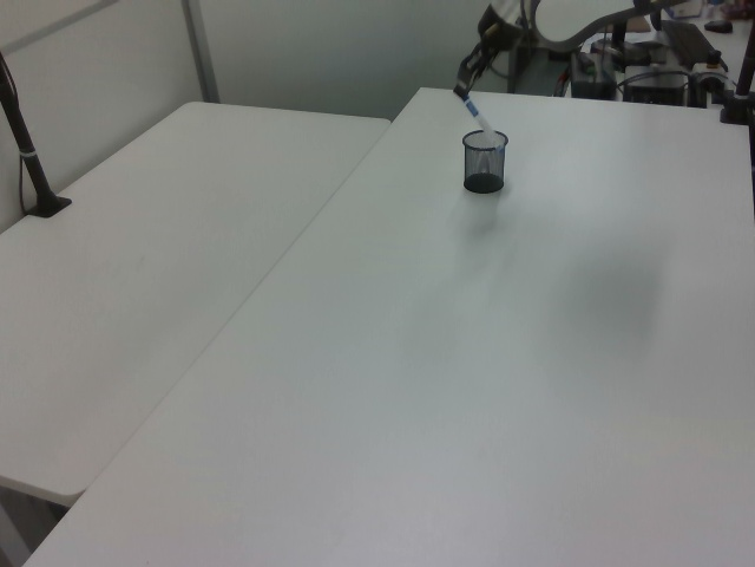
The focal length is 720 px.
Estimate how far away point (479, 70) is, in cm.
124.0
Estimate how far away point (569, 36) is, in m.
1.00
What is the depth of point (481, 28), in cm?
118.2
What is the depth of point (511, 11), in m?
1.12
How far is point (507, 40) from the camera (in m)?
1.17
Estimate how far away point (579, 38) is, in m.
1.00
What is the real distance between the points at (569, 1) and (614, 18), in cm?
6.4
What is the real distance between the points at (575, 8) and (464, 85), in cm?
31.8
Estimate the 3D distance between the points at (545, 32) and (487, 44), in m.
0.18
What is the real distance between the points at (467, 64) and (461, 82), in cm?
7.6
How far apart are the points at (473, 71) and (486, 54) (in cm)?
3.4
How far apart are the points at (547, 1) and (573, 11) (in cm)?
3.9
